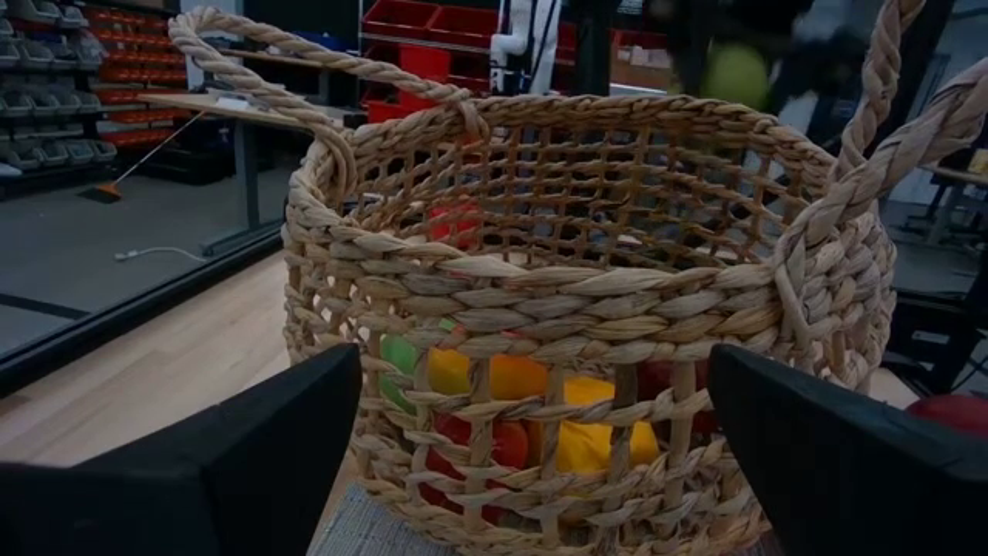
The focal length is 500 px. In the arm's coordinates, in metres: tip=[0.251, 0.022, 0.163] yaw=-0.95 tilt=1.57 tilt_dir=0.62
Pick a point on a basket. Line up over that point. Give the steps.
Basket: at (488, 167)
Going straight down, the gripper lands: below the image
Error right in the image ≈ -0.018 m
Error up in the image ≈ 0.279 m
Image right, in the arm's axes = (cos(yaw), sin(yaw)) = (cos(-0.95), sin(-0.95)) = (0.582, -0.813)
Image up, in the arm's axes = (-sin(yaw), cos(yaw)) = (0.813, 0.582)
Move = error right · image right + error up · image up = -0.018 · (0.582, -0.813) + 0.279 · (0.813, 0.582) = (0.216, 0.177) m
Target = tip + move = (0.251, 0.022) + (0.216, 0.177) = (0.467, 0.199) m
Distance to move = √(0.216² + 0.177²) = 0.279 m
Lined up before moving (within 0.02 m)? 0.279 ≥ 0.02, so no
